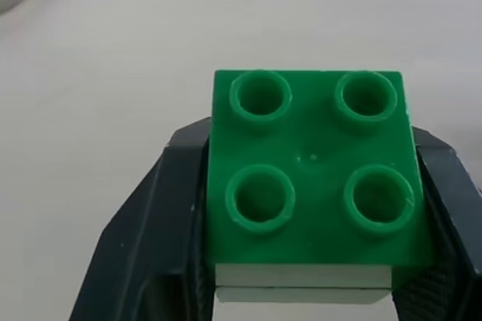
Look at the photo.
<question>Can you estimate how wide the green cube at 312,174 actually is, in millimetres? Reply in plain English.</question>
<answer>The true width of the green cube at 312,174 is 33 mm.</answer>
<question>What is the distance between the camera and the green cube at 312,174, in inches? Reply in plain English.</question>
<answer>Measured from the camera, the green cube at 312,174 is 2.8 in away.</answer>
